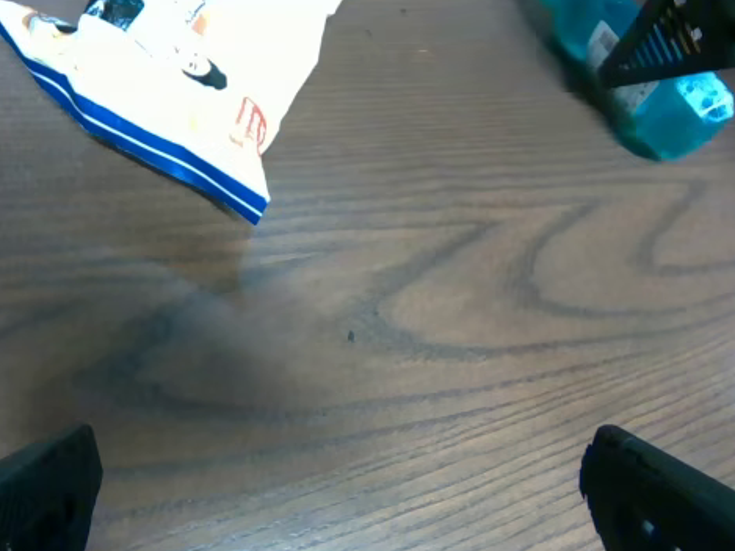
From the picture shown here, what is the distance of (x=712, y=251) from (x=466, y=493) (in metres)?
0.252

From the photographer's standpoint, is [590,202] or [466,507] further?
[590,202]

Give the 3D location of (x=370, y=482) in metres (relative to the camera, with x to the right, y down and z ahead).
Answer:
(0.001, 0.088, 0.216)

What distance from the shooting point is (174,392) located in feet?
0.665

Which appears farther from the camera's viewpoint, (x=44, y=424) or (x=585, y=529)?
(x=585, y=529)

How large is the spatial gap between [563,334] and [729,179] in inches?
8.71

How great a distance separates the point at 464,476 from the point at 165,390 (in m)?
0.137

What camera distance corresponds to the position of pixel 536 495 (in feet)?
0.790

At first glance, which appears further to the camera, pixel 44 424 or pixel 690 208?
pixel 690 208

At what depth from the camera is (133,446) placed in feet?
0.624

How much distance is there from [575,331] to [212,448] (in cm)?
20.0

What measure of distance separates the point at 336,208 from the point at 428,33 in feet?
0.520

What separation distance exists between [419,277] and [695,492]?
19.7 cm

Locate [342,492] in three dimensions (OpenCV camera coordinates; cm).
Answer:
(-1.1, 9.0, 21.1)

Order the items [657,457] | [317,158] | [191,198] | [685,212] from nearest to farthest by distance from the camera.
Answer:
[657,457], [191,198], [317,158], [685,212]

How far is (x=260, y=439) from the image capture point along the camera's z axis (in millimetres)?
208

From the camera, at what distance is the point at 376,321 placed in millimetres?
247

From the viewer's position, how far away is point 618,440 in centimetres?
8.8

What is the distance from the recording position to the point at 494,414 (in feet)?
0.819

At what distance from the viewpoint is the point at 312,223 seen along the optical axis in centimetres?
25.5

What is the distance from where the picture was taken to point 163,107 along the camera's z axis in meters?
0.189

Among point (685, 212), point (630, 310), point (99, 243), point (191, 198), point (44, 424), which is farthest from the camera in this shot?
point (685, 212)

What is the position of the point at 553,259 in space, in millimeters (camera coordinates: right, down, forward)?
(107, -10, 301)
